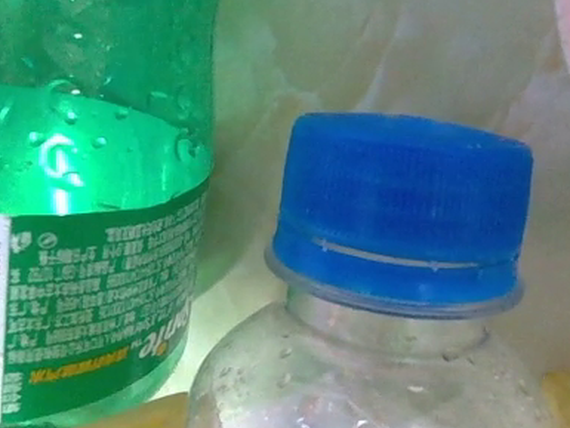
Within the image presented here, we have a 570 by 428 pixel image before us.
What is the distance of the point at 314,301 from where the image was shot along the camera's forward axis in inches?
2.89

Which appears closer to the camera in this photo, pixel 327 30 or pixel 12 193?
pixel 12 193

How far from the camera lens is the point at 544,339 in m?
0.090

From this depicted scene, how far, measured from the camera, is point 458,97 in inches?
3.49

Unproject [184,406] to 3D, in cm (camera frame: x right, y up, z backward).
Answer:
(-1.4, -2.8, -8.6)

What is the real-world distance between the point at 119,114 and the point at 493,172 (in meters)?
0.049

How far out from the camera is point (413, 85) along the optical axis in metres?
0.092

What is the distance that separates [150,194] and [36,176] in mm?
15

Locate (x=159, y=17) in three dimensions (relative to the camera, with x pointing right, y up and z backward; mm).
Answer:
(-17, 27, -81)

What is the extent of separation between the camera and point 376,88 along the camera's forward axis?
3.77 inches

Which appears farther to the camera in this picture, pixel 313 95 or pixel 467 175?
pixel 313 95

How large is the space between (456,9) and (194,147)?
1.83 inches

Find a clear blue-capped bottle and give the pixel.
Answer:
[390,336]

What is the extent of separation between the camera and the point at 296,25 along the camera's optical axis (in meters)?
0.101

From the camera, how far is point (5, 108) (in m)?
0.072

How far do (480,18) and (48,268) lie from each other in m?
0.070

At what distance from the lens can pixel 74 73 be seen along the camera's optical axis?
0.075m
